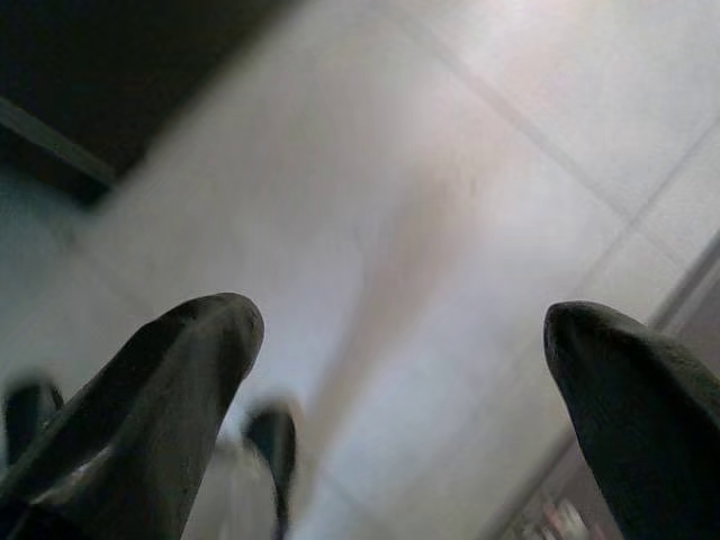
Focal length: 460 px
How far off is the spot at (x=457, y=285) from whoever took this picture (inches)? ~25.6 in
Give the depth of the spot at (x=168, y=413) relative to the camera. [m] ~0.065 m
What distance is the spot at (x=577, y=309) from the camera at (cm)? ~9.2 cm
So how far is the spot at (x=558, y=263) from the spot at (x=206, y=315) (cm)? ~66.1 cm
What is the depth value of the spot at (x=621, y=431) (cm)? ~7.5 cm
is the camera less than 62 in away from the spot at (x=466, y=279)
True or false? True
